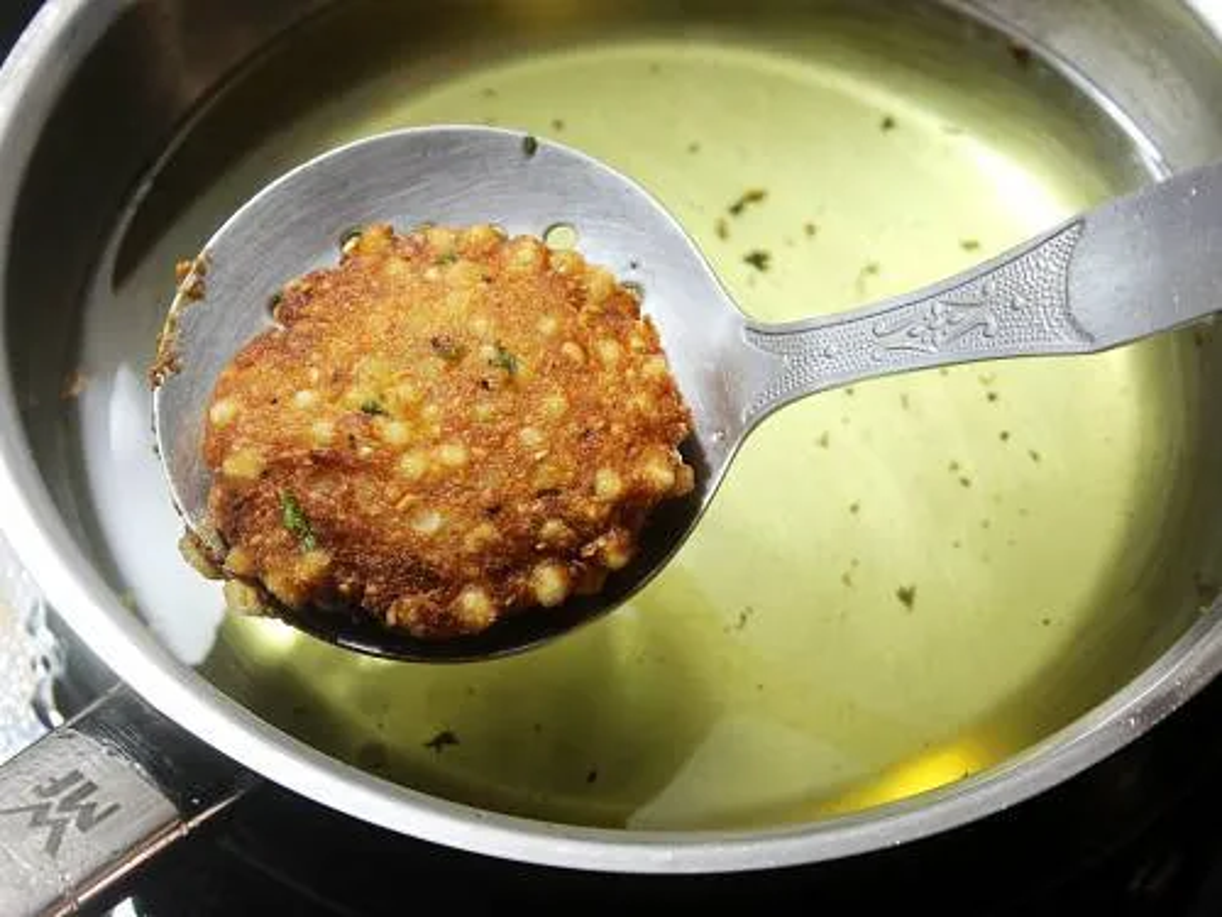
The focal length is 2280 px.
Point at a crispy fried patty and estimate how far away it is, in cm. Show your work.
Location: (443, 431)
Edges: (213, 485), (673, 382)
Span in pixels = sqrt((673 - 213)^2 + (485 - 382)^2) = 471 px
Actual span: about 6.7 cm
Distance from the camera = focal length * actual span / span in pixels = 2280 * 6.7 / 471 = 32.4 cm
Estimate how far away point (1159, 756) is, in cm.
35.4
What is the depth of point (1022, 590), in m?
0.378
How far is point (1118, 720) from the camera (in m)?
0.311
